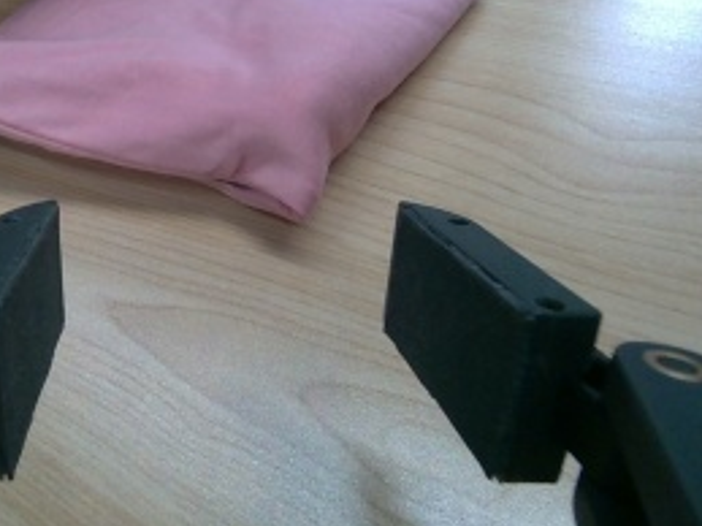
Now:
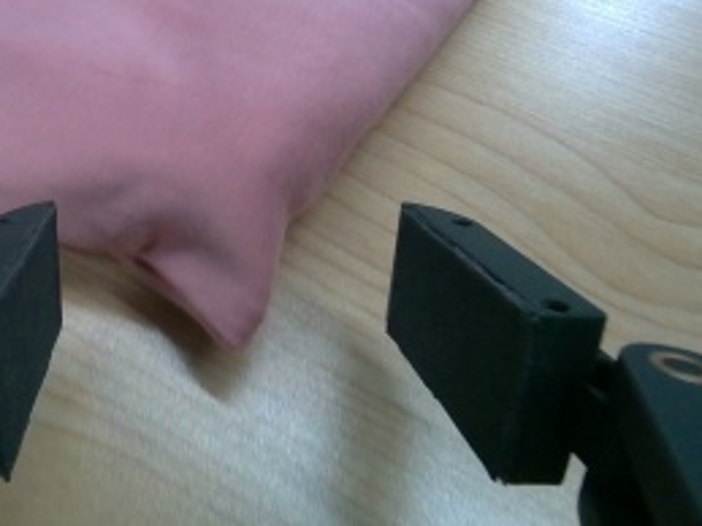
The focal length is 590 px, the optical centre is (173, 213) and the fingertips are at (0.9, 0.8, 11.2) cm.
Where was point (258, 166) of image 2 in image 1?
[305, 105]
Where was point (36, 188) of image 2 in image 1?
[168, 139]
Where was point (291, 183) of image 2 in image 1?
[328, 116]
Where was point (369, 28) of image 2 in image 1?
[375, 30]
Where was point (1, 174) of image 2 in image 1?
[145, 134]
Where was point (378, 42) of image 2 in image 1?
[381, 37]
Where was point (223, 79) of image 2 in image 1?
[278, 65]
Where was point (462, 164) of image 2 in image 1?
[458, 125]
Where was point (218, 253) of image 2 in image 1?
[285, 159]
